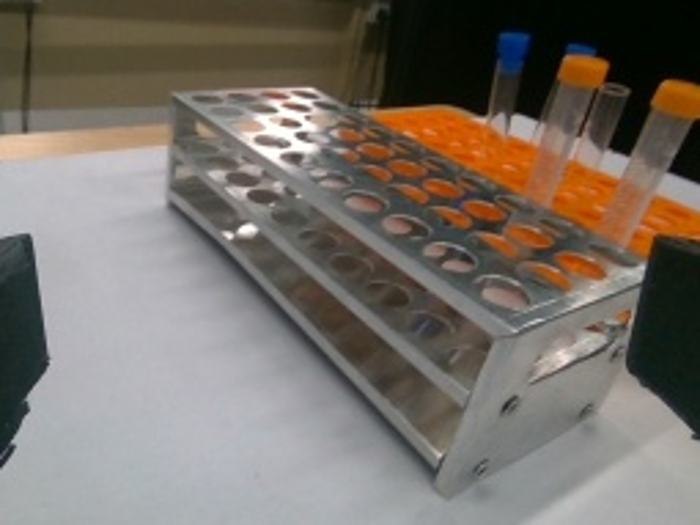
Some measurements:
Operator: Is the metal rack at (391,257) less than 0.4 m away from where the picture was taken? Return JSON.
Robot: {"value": true}
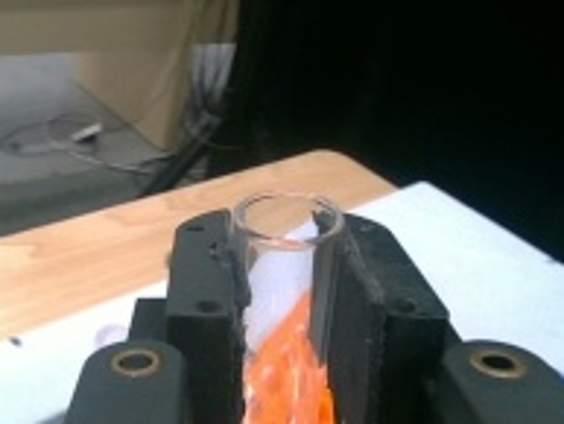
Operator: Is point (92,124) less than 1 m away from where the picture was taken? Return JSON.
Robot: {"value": false}
